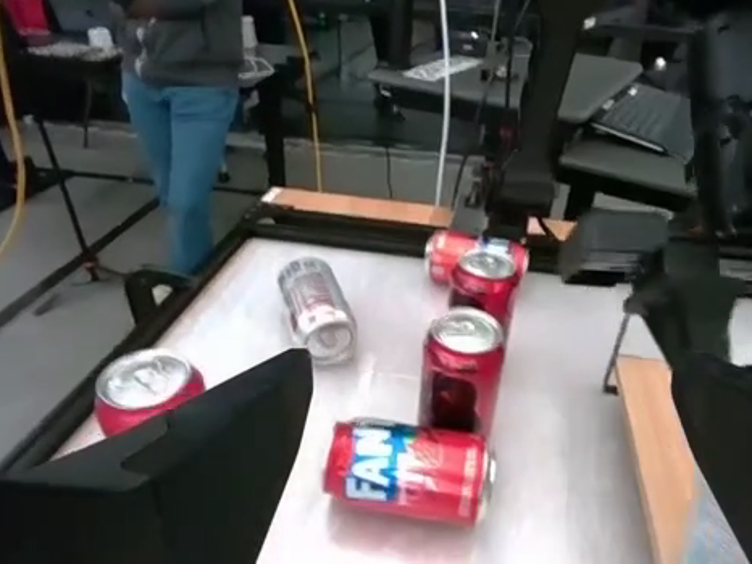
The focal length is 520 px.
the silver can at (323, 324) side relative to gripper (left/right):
left
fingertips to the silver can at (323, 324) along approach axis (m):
0.359
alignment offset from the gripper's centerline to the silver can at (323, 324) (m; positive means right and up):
[-0.123, -0.157]
